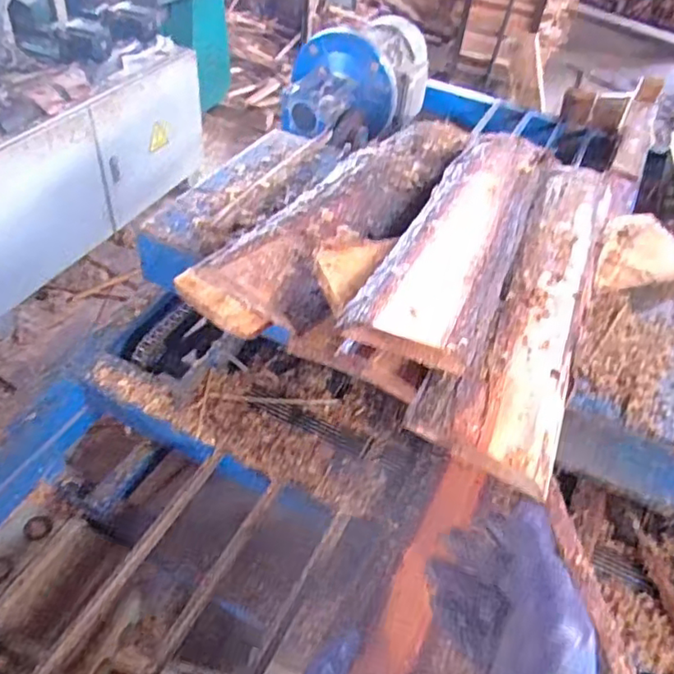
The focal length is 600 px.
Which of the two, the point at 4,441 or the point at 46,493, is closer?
the point at 4,441

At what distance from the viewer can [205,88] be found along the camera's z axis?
8.591ft

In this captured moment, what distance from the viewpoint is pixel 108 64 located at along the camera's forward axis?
74.81 inches

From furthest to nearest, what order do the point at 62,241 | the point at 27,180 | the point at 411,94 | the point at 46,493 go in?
the point at 62,241 > the point at 27,180 > the point at 411,94 > the point at 46,493

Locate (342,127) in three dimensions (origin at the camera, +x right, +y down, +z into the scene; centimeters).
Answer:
(0.9, -34.1, 97.9)

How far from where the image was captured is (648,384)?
1.870 ft

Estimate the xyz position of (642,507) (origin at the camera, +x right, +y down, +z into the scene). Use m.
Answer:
(0.321, 0.179, 0.630)

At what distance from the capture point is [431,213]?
0.61 meters

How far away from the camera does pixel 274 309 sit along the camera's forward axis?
21.79 inches

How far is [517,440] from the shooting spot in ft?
1.44

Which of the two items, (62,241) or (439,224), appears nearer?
(439,224)

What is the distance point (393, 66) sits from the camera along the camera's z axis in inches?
41.12

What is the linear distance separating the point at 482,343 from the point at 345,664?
27.0cm

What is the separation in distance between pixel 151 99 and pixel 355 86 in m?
1.18

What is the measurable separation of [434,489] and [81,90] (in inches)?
65.71

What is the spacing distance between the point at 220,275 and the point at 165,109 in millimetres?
1673

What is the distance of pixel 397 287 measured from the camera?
0.50 m

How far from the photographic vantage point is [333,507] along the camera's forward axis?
0.61m

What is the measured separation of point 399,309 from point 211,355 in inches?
11.24

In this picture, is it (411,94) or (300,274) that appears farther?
(411,94)

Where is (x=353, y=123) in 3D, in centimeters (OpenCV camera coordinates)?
(2.8, -35.5, 99.8)

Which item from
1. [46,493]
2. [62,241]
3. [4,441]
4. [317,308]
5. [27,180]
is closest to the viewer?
[317,308]

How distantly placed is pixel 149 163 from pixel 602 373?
5.962 feet
